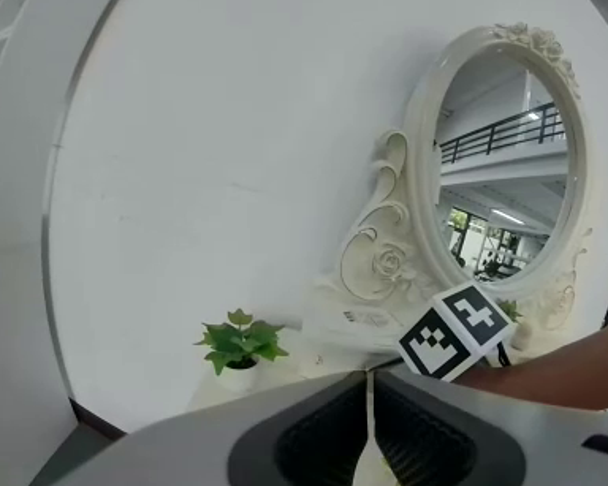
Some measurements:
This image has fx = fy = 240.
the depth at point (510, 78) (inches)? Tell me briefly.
13.8 inches from the camera.

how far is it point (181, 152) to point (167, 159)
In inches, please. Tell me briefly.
Just about 1.6 inches.

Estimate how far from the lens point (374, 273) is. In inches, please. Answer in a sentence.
The camera is 16.1 inches from point (374, 273).

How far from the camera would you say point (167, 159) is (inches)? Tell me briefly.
Around 20.7 inches.

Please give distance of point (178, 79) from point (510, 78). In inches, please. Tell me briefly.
Somewhere around 30.2 inches.

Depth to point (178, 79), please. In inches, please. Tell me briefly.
19.3 inches or so.

